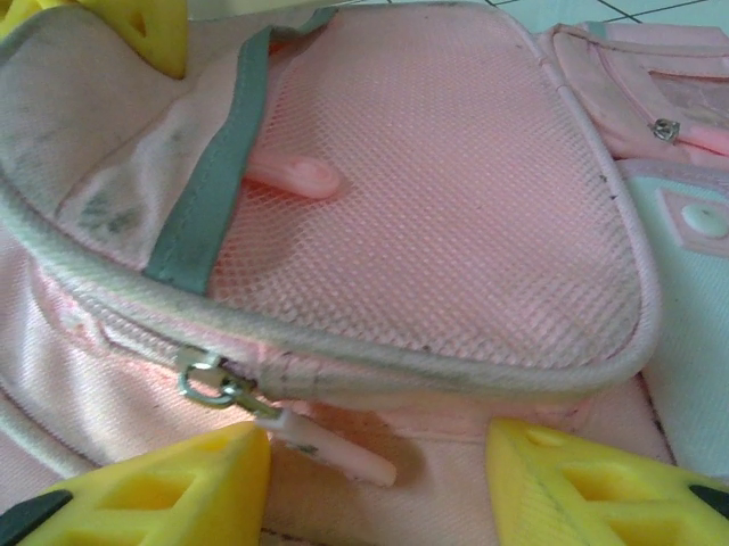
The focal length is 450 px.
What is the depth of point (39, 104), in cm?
8.8
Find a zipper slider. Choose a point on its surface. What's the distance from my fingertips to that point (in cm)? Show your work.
Where the fingertips would meet: at (374, 443), depth ≈ 9.3 cm
Zipper slider: at (198, 364), depth ≈ 7.8 cm
Ahead = object depth - fingertip depth = 7.8 - 9.3 = -1.5 cm
Right of the fingertips ≈ -3.1 cm
Down from the fingertips ≈ -1.9 cm
Total distance = √(ahead² + right² + down²) = √((-1.5)² + (-3.1)² + (-1.9)²) = 3.9 cm
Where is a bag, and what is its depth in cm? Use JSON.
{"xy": [652, 82], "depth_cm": 21.7}
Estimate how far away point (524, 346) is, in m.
0.083
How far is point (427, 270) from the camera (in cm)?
9.3
